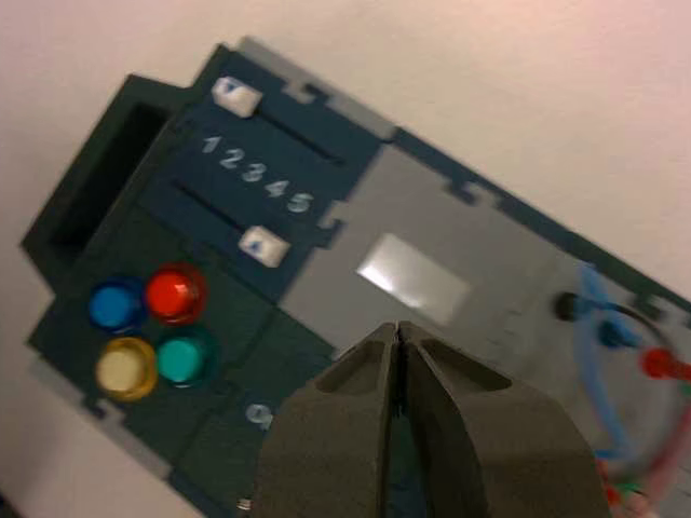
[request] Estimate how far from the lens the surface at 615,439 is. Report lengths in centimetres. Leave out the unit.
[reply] 19
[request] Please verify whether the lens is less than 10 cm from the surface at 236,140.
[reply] Nope.
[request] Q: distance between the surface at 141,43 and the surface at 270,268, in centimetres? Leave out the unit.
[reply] 25
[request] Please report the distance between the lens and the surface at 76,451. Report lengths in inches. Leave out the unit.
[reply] 14
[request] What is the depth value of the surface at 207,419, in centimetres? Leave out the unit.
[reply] 24
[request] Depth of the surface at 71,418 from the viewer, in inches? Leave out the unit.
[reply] 14
